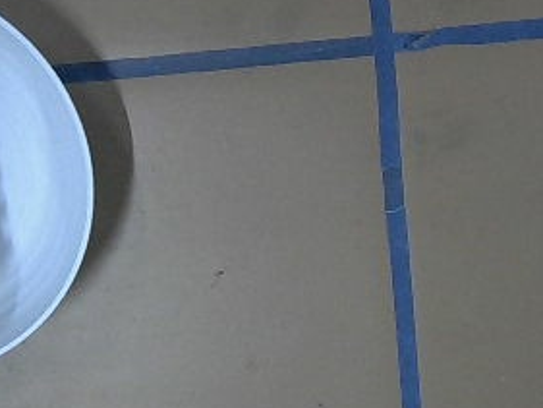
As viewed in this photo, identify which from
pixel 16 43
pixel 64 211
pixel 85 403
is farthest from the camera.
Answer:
pixel 85 403

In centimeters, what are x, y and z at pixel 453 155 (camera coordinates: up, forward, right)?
(2.4, 44.8, 9.2)

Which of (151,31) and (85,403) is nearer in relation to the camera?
(151,31)

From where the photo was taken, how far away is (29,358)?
49.2cm

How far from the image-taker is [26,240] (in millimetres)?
474

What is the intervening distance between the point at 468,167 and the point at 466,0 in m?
0.083

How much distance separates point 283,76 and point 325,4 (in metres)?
0.041

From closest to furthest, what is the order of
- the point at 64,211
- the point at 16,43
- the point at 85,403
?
the point at 16,43
the point at 64,211
the point at 85,403

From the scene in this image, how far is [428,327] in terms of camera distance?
469 mm

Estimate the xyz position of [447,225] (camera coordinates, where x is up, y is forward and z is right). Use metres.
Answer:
(-0.011, 0.456, 0.090)

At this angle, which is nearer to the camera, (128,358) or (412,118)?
(412,118)

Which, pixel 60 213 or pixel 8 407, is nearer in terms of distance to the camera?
pixel 60 213

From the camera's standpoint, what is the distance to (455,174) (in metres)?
0.450

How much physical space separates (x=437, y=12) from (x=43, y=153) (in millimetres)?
210

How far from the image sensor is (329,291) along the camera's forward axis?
0.469 m

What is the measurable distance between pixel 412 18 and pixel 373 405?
204 millimetres

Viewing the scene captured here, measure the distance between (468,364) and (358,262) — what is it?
81 mm

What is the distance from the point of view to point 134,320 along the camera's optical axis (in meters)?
0.482

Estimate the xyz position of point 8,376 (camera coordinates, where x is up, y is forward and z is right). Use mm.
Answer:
(-92, 495, -140)

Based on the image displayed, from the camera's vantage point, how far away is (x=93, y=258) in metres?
0.478

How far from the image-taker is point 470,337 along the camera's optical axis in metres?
0.468

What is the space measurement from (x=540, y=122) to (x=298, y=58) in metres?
0.125

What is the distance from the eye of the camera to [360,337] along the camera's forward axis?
473 mm
